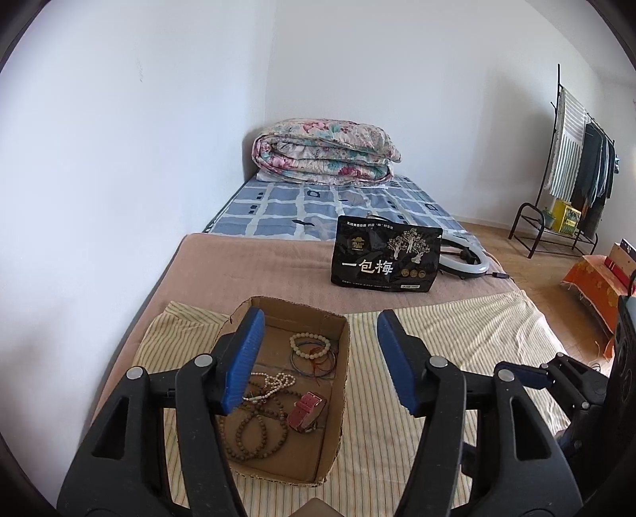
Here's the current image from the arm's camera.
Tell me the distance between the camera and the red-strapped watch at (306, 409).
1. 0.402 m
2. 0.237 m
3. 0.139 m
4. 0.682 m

2

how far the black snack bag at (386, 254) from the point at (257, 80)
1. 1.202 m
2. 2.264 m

1

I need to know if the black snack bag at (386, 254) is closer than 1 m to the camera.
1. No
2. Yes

2

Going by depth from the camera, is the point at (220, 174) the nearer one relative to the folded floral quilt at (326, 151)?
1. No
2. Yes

2

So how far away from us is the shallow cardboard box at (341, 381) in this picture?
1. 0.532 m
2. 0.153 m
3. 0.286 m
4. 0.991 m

3

